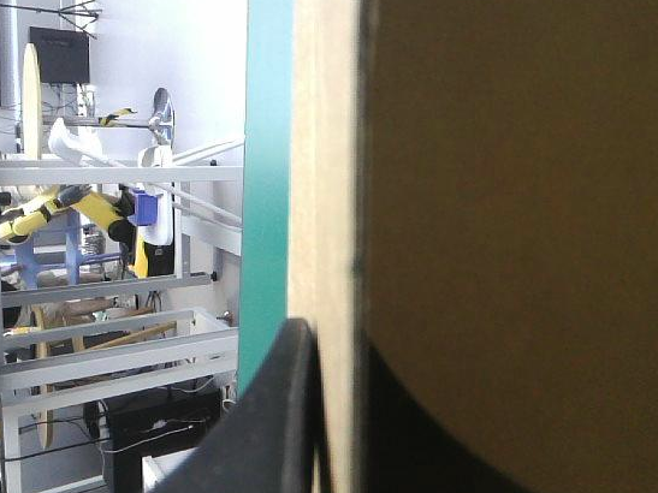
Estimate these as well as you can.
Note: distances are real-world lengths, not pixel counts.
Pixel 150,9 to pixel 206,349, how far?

2.53 metres

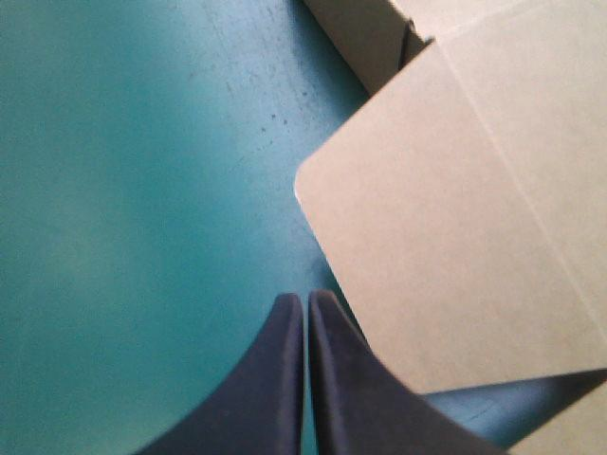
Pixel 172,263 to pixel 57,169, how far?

0.12 metres

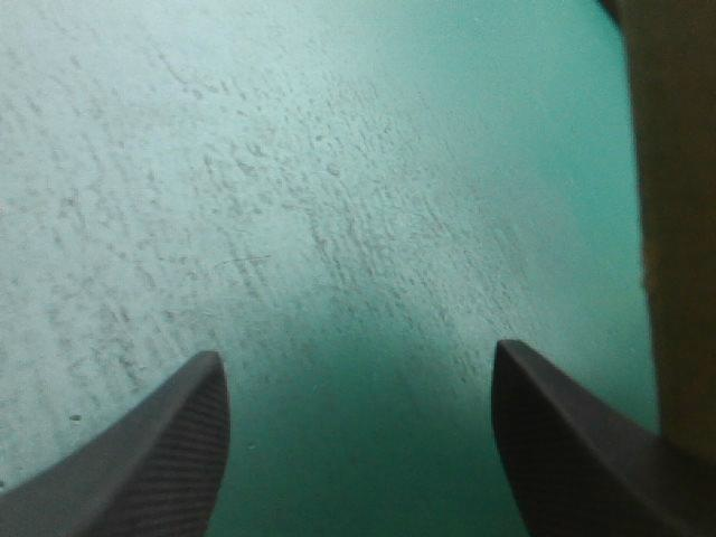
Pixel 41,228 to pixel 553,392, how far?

0.22 metres

